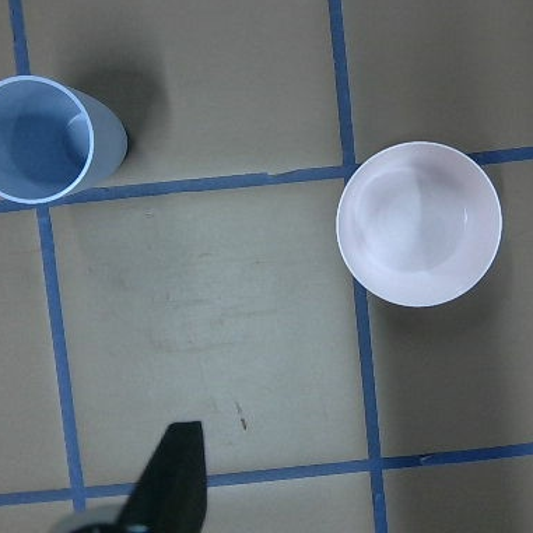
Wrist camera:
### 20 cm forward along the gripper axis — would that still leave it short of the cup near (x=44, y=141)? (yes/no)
Yes.

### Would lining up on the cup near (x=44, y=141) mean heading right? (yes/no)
No.

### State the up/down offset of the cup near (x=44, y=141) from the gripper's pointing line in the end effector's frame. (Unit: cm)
Estimate: 6.4 cm up.

